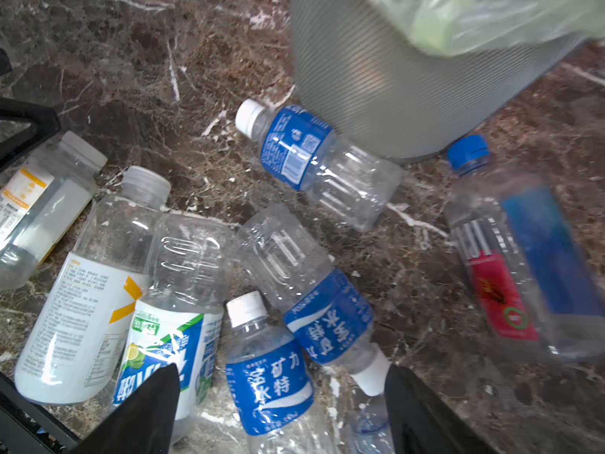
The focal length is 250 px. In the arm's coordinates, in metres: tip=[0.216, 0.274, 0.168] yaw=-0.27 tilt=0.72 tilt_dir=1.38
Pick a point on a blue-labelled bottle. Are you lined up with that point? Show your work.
Blue-labelled bottle: pixel (268, 392)
Spot straight below the gripper: (287, 340)
Gap right in the picture ~ -0.013 m
Gap up in the picture ~ -0.031 m
Picture right, in the arm's axes = (cos(yaw), sin(yaw)) = (cos(-0.27), sin(-0.27)) = (0.964, -0.267)
Picture up, in the arm's axes = (-sin(yaw), cos(yaw)) = (0.267, 0.964)
Move = gap right * picture right + gap up * picture up = -0.013 * (0.964, -0.267) + (-0.031) * (0.267, 0.964) = (-0.021, -0.026) m
Target = tip + move = (0.216, 0.274) + (-0.021, -0.026) = (0.195, 0.248) m
Distance to move = sqrt((-0.021)**2 + (-0.026)**2) = 0.033 m
Lined up (within 0.02 m)? 0.033 >= 0.02, so no
